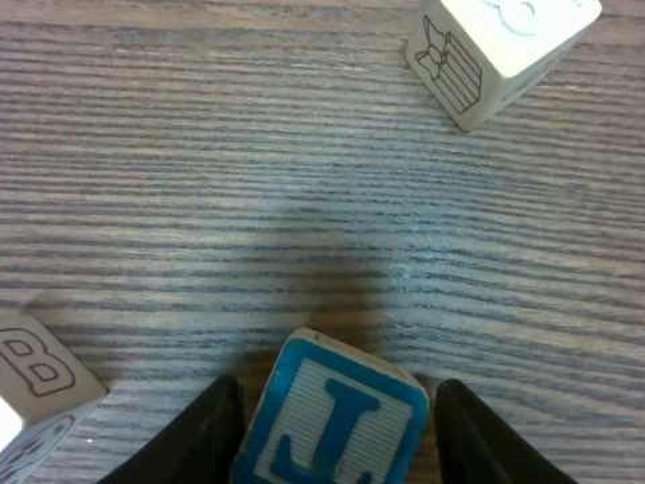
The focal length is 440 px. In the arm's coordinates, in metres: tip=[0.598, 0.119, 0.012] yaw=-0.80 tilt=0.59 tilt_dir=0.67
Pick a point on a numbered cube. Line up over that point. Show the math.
Numbered cube: pixel (335, 429)
Spot straight below the gripper: (350, 400)
Gap right in the image ≈ -0.003 m
Gap up in the image ≈ -0.004 m
Image right, in the arm's axes = (cos(yaw), sin(yaw)) = (cos(-0.80), sin(-0.80)) = (0.697, -0.717)
Image up, in the arm's axes = (-sin(yaw), cos(yaw)) = (0.717, 0.697)
Move = gap right · image right + gap up · image up = -0.003 · (0.697, -0.717) + (-0.004) · (0.717, 0.697) = (-0.005, -0.001) m
Target = tip + move = (0.598, 0.119) + (-0.005, -0.001) = (0.593, 0.118) m
Length of the move = √((-0.005)² + (-0.001)²) = 0.005 m
Lined up before the move (within 0.02 m)? 0.005 < 0.02, so yes
